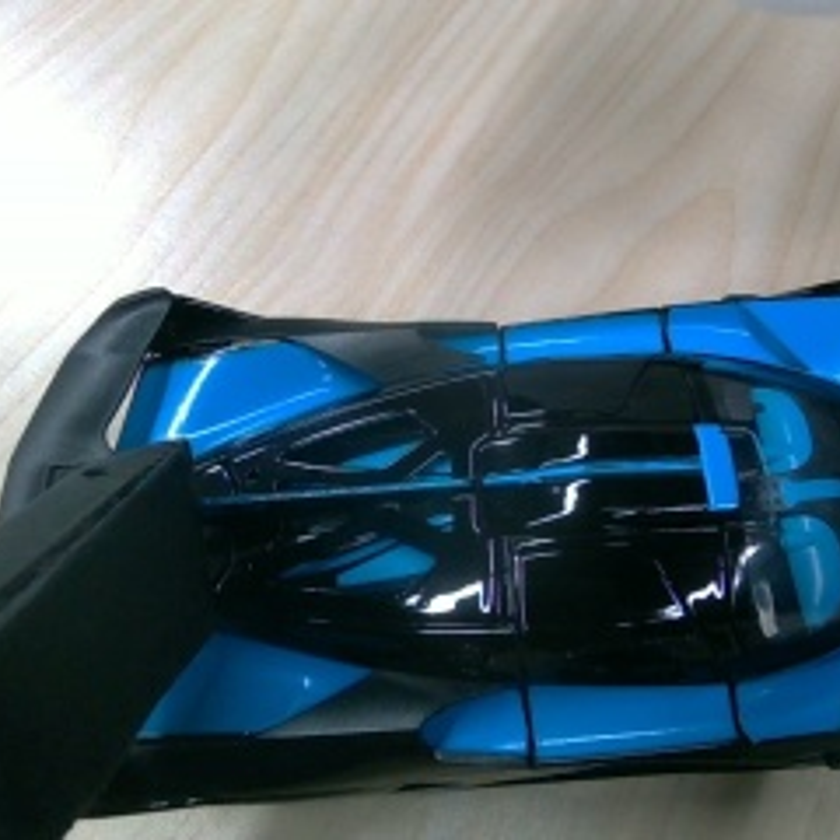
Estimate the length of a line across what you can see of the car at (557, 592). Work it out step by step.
Physical size ≈ 5.5 cm
Edge pixels: (541, 324), (568, 774)
Apparent size = √((568 − 541)² + (774 − 324)²) = 451 px
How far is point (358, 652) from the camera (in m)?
0.08
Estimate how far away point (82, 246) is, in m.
0.16
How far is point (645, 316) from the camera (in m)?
0.10
